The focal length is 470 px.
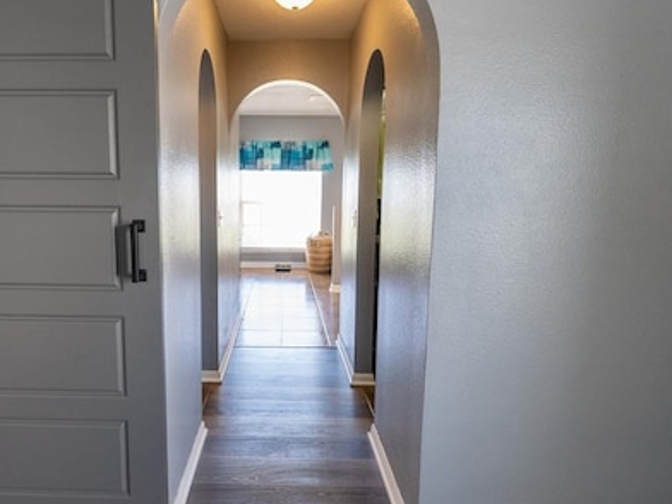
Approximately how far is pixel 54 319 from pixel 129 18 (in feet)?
3.25

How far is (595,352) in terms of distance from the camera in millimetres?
1738

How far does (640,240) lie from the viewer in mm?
1685

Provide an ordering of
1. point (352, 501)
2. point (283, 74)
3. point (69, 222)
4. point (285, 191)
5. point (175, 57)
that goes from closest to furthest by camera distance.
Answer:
point (69, 222) < point (175, 57) < point (352, 501) < point (283, 74) < point (285, 191)

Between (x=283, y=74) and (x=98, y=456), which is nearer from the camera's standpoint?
(x=98, y=456)

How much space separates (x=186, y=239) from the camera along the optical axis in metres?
2.00

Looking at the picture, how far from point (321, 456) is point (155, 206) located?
155cm

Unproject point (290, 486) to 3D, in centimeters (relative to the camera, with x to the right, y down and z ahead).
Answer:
(-22, 103, 211)

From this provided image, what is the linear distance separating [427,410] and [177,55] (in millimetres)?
1602

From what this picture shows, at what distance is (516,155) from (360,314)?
1.84 meters

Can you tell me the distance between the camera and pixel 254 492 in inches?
80.5

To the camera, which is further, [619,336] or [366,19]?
[366,19]

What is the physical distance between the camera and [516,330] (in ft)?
5.53

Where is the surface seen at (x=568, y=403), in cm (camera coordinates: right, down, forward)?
(77, 51, 175)

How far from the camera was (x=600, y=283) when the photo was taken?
169 cm

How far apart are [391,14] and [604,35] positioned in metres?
0.91

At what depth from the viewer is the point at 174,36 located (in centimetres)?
165

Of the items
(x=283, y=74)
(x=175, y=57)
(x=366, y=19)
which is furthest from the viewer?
(x=283, y=74)

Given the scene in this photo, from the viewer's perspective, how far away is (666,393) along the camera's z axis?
1.79m

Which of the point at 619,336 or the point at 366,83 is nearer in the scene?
the point at 619,336

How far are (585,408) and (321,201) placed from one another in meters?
6.02

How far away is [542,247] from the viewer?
1648mm

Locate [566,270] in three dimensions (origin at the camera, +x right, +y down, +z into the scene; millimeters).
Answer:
(734, 54, 1669)
